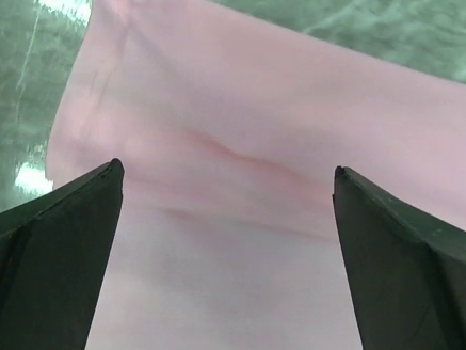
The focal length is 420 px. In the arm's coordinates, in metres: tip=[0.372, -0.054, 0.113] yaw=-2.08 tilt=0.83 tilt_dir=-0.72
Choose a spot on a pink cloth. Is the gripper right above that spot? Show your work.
Pink cloth: at (229, 113)
Where the gripper would land: (196, 140)
Offset right in the picture ≈ 0.019 m
Offset up in the picture ≈ 0.017 m
Picture right, in the arm's axes = (cos(yaw), sin(yaw)) = (cos(-2.08), sin(-2.08)) = (-0.487, -0.873)
Picture up, in the arm's axes = (-sin(yaw), cos(yaw)) = (0.873, -0.487)
Move = offset right × picture right + offset up × picture up = 0.019 × (-0.487, -0.873) + 0.017 × (0.873, -0.487) = (0.006, -0.025) m
New position = tip + move = (0.372, -0.054) + (0.006, -0.025) = (0.378, -0.079) m
Length of the move = √(0.006² + (-0.025)²) = 0.026 m
Lined up (within 0.02 m)? 0.026 ≥ 0.02, so no
